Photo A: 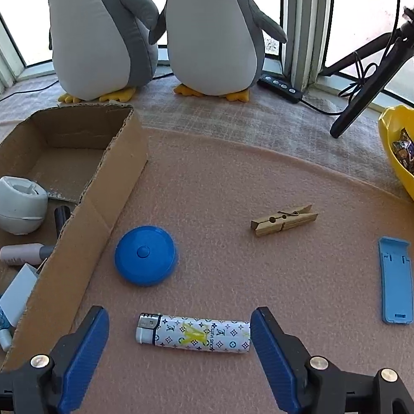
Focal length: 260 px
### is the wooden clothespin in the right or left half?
right

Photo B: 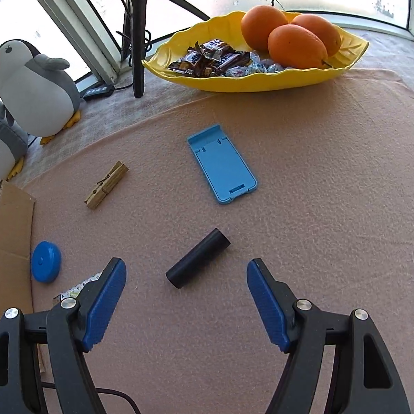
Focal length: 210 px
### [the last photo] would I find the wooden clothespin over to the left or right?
left

